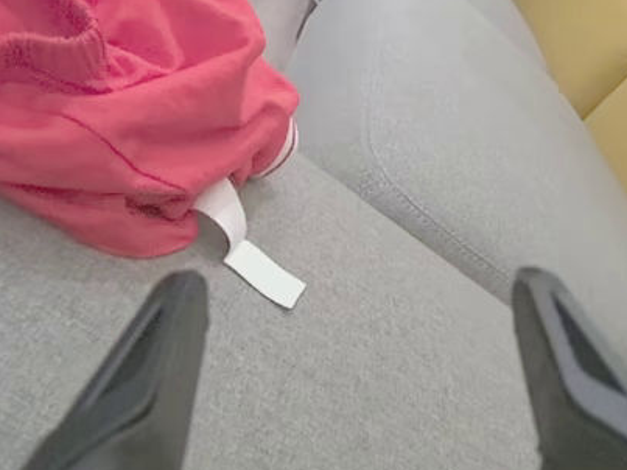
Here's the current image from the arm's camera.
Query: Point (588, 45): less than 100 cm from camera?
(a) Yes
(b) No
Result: b
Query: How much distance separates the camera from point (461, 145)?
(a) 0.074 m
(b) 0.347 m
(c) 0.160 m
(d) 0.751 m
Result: d
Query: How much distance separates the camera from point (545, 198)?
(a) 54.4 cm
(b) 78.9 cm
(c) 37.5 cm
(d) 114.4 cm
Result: b
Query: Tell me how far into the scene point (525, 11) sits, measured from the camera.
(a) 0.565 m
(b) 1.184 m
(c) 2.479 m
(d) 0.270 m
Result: c
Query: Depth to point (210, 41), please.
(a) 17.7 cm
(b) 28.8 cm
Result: b
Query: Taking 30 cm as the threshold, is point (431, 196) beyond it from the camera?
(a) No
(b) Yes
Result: b
